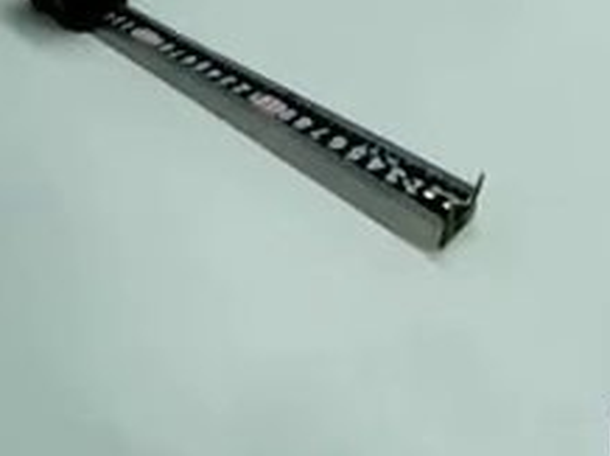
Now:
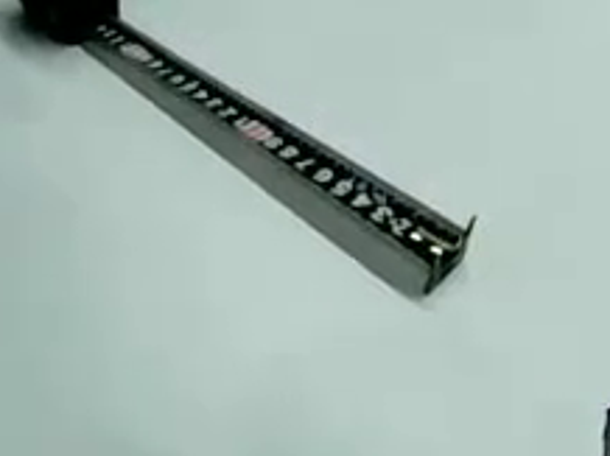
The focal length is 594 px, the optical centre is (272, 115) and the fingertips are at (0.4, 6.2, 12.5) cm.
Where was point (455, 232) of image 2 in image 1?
[466, 189]
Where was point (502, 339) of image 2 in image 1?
[508, 312]
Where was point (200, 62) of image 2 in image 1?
[210, 43]
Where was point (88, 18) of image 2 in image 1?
[97, 6]
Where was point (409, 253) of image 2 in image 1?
[423, 209]
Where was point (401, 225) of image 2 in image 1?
[414, 184]
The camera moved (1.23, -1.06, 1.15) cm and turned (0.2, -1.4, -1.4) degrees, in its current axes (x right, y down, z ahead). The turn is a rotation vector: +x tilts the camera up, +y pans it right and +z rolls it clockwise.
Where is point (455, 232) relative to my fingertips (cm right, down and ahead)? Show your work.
Same point in image 1: (466, 189)
Lens distortion: small
Without the rotation = (466, 189) rotated by (-0.2, 1.4, 1.4) degrees = (480, 197)
Shift in y = 197 - 232 = -35 px
Pixels from centre = 197 - 115 = 82 px
Depth = (focal length * move down - pixels from centre * move ahead) / shift = (594 * (-1.06) - 82 * 1.15) / (-35) = (-629.64 - 94.3) / (-35) = -723.94 / (-35) = 20.7 cm
Right of the camera ≈ 6.7 cm
Down from the camera ≈ 4.3 cm
Offset = (right, down, depth) - fingertips = (6.7, 4.3, 20.7) - (0.4, 6.2, 12.5) = (6.3, -1.9, 8.2) cm
Would the fingertips close on that exact spot? no
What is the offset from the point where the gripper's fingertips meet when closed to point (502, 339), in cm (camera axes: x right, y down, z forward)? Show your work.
Same point in image 1: (508, 312)
Lens distortion: too large to triangulate
Estimated depth ≈ 17.9 cm
Right of the camera ≈ 7.7 cm
Down from the camera ≈ 7.5 cm
Offset = (right, down, depth) - fingertips = (7.7, 7.5, 17.9) - (0.4, 6.2, 12.5) = (7.3, 1.3, 5.4) cm
Would the fingertips close on that exact spot? no
